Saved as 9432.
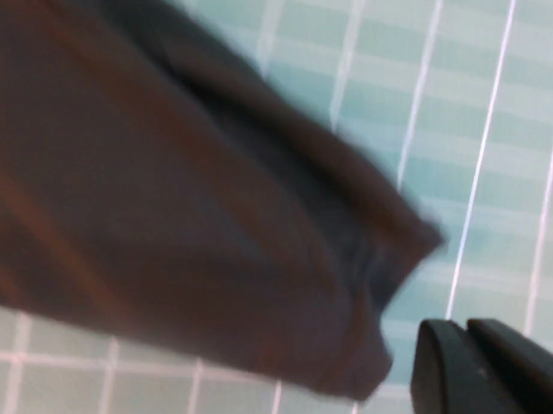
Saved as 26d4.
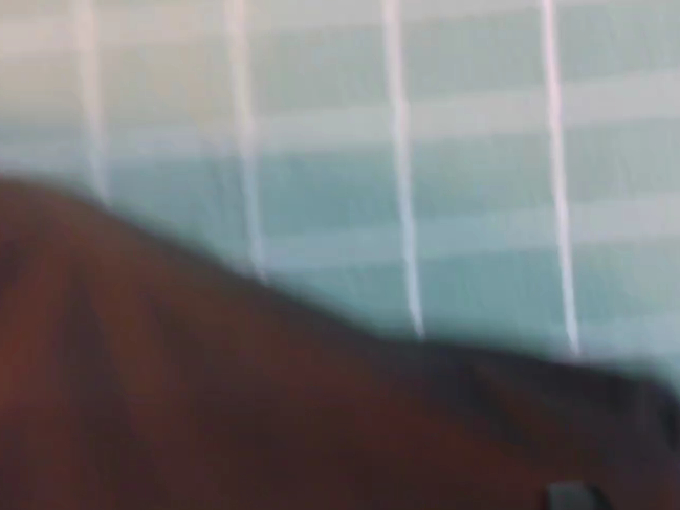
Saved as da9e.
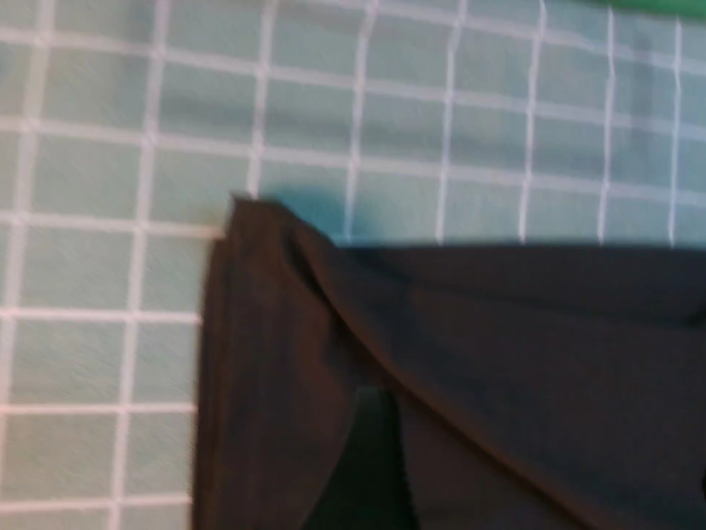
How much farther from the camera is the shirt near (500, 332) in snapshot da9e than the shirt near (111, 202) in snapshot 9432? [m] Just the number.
0.060
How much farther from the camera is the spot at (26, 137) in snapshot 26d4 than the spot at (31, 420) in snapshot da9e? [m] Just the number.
0.053
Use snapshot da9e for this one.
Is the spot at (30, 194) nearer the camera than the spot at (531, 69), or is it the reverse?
spot at (30, 194)
